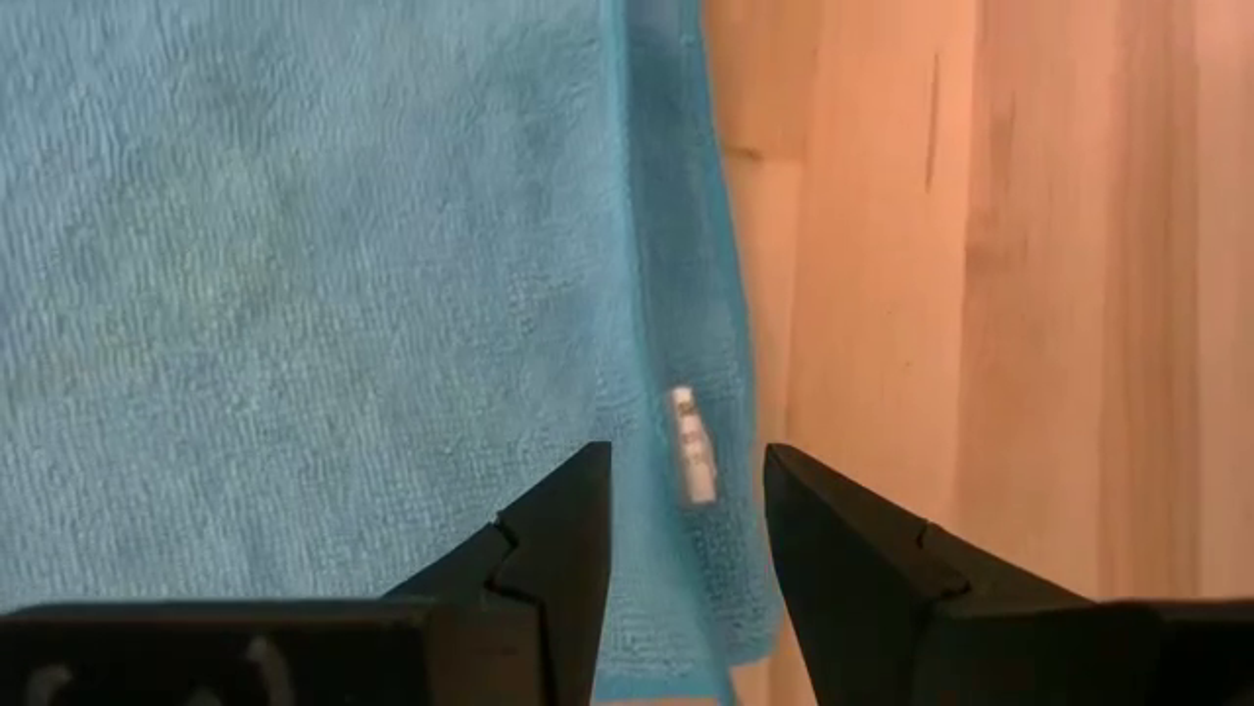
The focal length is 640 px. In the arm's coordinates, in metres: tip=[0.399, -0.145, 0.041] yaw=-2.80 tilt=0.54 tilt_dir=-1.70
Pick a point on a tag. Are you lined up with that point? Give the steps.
Tag: at (686, 450)
Where the gripper would land: (648, 464)
Offset right in the image ≈ 0.009 m
Offset up in the image ≈ 0.003 m
Image right, in the arm's axes = (cos(yaw), sin(yaw)) = (cos(-2.80), sin(-2.80)) = (-0.942, -0.335)
Image up, in the arm's axes = (-sin(yaw), cos(yaw)) = (0.335, -0.942)
Move = offset right × image right + offset up × image up = 0.009 × (-0.942, -0.335) + 0.003 × (0.335, -0.942) = (-0.007, -0.006) m
New position = tip + move = (0.399, -0.145) + (-0.007, -0.006) = (0.392, -0.151) m
Distance to move = √((-0.007)² + (-0.006)²) = 0.009 m
Lined up (within 0.02 m)? 0.009 < 0.02, so yes
